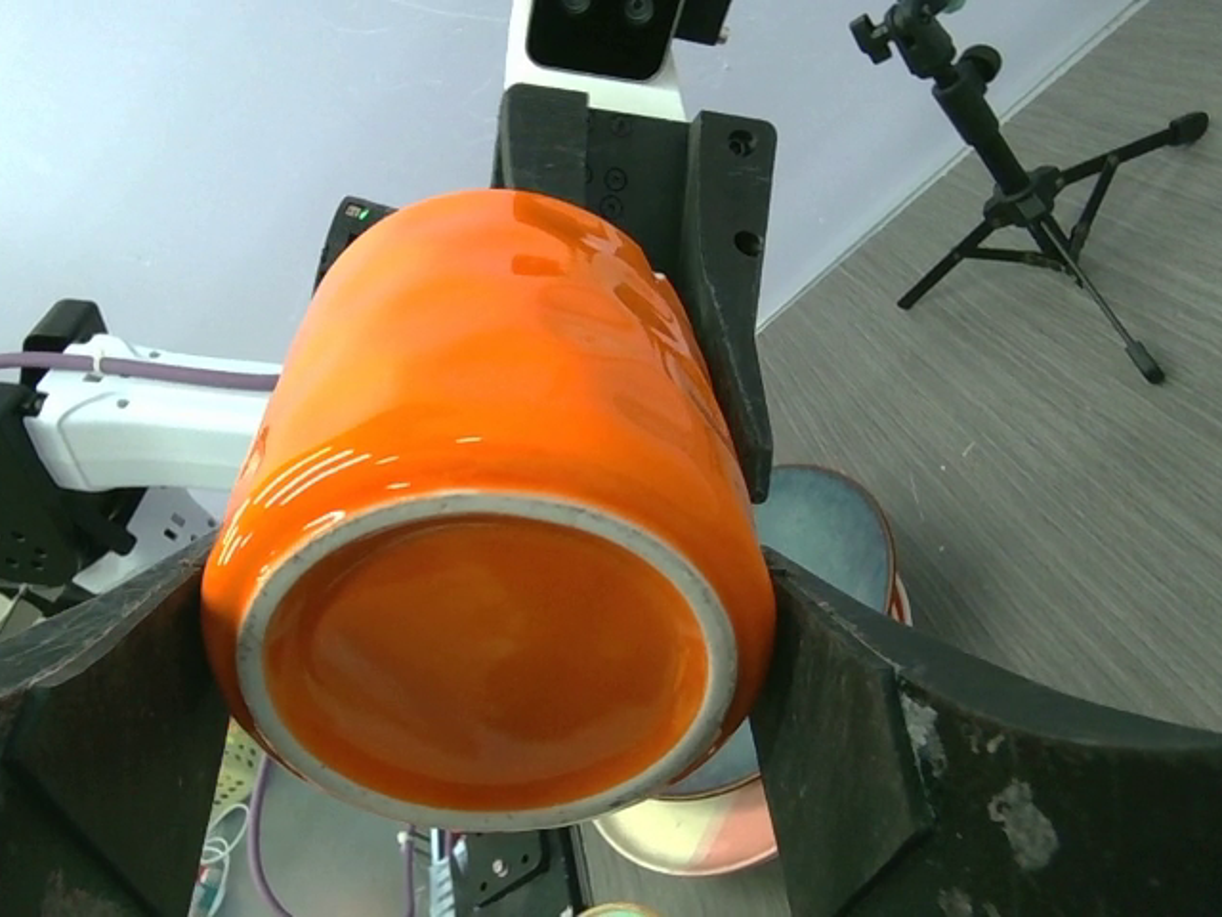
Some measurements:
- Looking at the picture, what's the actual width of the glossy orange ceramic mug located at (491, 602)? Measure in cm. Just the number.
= 7.5
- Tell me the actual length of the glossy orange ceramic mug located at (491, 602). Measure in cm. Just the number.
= 10.5
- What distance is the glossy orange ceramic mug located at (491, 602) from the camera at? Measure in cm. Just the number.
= 11.1
